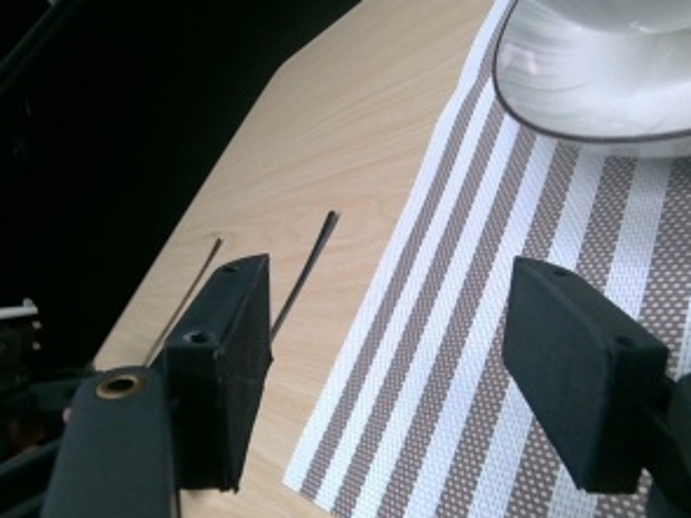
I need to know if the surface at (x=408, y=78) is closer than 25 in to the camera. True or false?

True.

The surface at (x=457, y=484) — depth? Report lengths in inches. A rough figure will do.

6 in.

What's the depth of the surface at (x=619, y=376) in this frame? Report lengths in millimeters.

68 mm.

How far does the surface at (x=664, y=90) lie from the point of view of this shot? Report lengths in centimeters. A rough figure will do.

17 cm.

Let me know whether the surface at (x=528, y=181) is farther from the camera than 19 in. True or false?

False.

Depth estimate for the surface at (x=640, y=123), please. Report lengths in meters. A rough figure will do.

0.17 m.

